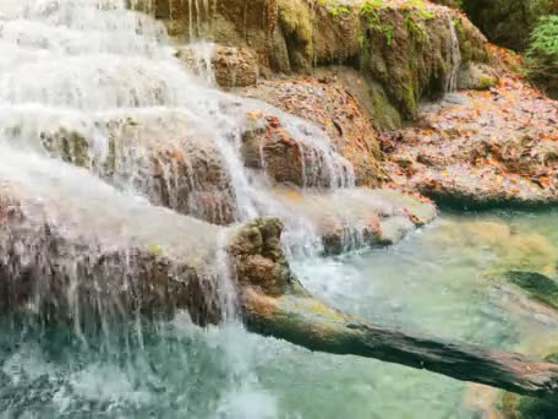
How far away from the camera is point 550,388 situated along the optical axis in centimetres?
292

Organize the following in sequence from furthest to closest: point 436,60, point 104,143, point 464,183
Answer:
point 436,60, point 464,183, point 104,143

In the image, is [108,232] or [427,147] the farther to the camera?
[427,147]

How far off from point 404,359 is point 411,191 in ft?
16.5

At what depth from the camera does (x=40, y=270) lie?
3475mm

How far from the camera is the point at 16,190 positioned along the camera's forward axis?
3.71 m

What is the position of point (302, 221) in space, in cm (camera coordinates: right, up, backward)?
(26, -13, -590)

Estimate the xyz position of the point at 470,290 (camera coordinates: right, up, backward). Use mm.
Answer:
(1829, -778, -5278)

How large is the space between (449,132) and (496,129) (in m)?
0.78

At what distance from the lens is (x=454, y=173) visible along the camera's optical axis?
8.29 metres

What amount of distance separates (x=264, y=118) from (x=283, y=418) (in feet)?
12.4

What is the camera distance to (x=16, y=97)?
18.4ft

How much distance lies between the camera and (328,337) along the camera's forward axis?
325 cm

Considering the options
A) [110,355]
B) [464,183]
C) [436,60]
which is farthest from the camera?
[436,60]

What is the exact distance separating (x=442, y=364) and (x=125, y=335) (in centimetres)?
197

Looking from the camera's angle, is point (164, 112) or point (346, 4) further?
point (346, 4)

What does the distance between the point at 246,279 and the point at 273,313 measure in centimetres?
28

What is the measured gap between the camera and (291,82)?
26.1 feet

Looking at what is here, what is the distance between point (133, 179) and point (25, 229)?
1.77m

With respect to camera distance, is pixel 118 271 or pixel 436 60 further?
pixel 436 60

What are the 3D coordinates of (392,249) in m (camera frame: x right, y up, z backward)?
(1.28, -0.45, -6.23)

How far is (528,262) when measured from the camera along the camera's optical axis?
6.04m

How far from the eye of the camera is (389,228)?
6468 millimetres
